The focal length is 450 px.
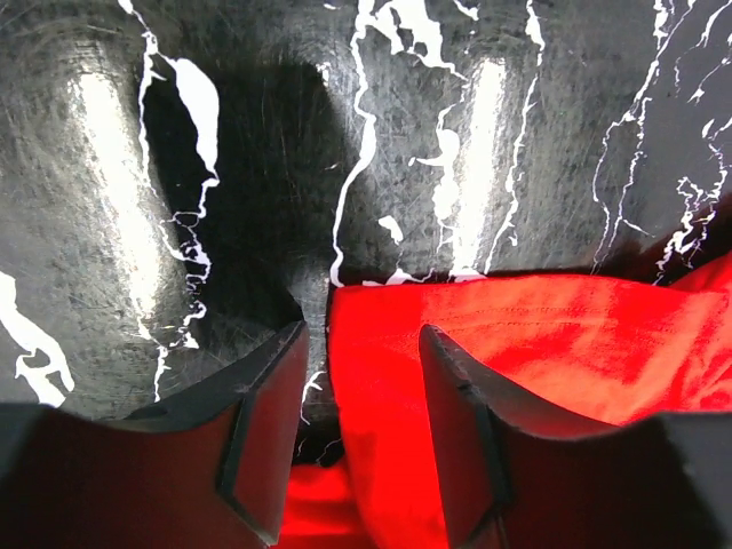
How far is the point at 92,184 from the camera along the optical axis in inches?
4.32

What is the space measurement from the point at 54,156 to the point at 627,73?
16.3cm

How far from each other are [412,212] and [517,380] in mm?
84

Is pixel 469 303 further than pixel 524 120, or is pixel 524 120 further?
pixel 469 303

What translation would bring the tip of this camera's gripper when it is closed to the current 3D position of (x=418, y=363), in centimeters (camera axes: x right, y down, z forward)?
(2.1, 1.2, 1.9)

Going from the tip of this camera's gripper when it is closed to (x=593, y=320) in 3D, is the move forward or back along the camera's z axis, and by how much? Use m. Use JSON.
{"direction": "forward", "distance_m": 0.029}

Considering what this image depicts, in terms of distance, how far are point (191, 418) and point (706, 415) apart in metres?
0.066

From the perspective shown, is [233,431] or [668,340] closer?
[233,431]

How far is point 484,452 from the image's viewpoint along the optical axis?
0.246ft

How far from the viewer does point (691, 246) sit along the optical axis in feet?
0.626

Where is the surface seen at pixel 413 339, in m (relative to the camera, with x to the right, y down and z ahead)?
(0.017, 0.022, 0.163)

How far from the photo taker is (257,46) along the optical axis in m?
0.105

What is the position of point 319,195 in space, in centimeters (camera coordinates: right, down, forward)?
(-1.4, -2.4, 12.9)

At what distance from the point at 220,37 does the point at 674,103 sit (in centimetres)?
14.6

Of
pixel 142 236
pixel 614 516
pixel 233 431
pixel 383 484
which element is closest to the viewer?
pixel 614 516

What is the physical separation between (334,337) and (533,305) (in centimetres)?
7.8

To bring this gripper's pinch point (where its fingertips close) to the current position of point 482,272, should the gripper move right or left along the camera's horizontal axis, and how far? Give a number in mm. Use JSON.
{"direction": "right", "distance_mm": 44}

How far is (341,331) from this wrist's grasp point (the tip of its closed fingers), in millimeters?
9

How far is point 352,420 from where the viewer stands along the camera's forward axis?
0.171m

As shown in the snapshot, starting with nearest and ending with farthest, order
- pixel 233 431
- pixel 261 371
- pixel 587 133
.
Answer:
pixel 233 431, pixel 261 371, pixel 587 133

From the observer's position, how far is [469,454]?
8.5 cm

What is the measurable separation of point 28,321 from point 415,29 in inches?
5.16

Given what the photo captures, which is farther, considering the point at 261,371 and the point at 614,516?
the point at 261,371

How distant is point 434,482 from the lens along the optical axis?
169 millimetres

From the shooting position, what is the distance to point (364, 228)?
0.139 meters

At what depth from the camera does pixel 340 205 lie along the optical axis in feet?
0.434

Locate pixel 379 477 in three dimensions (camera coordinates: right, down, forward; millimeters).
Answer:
(4, 75, 167)
